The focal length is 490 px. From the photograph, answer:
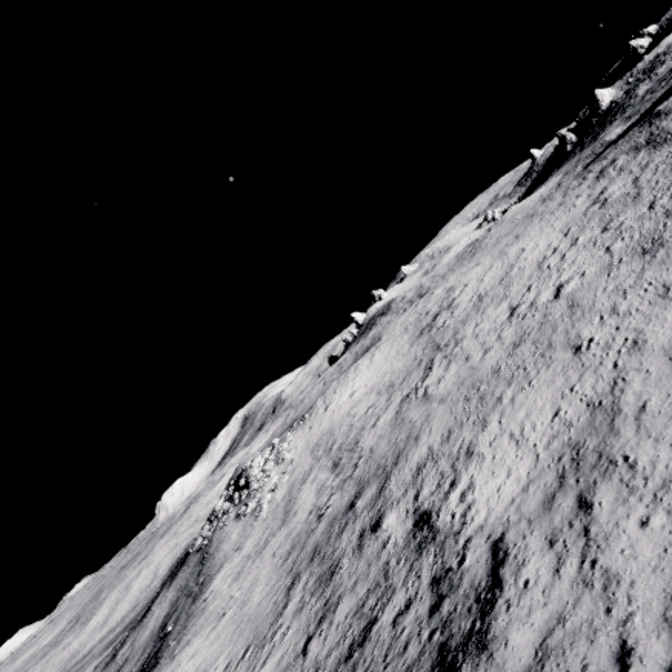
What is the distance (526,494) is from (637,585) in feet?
18.6

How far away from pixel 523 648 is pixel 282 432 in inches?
1599

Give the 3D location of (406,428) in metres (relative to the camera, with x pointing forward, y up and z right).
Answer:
(28.70, -5.47, 4.01)

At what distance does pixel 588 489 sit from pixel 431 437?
11.2m

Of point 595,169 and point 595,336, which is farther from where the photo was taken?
point 595,169

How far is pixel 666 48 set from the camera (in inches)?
2963

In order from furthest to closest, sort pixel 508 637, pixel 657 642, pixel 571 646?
pixel 508 637 > pixel 571 646 > pixel 657 642

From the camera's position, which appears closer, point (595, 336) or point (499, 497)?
point (499, 497)

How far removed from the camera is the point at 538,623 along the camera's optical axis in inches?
450

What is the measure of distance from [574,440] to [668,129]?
94.4 feet

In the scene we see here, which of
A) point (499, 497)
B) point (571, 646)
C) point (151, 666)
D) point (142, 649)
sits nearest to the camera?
point (571, 646)

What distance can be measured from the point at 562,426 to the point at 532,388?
390cm

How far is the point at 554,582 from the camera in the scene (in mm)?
12257

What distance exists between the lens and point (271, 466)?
41355mm

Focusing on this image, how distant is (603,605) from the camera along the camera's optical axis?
10.7 metres

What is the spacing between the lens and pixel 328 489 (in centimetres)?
3025

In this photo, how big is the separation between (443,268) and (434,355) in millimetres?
34403

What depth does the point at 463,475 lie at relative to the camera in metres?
20.1

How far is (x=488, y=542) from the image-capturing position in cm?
1558

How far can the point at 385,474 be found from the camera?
25856 millimetres

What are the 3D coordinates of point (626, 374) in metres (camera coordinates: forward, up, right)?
(17.96, -1.45, 9.82)

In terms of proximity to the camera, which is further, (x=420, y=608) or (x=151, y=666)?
(x=151, y=666)

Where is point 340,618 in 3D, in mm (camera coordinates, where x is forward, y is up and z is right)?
(17780, -10820, 177)
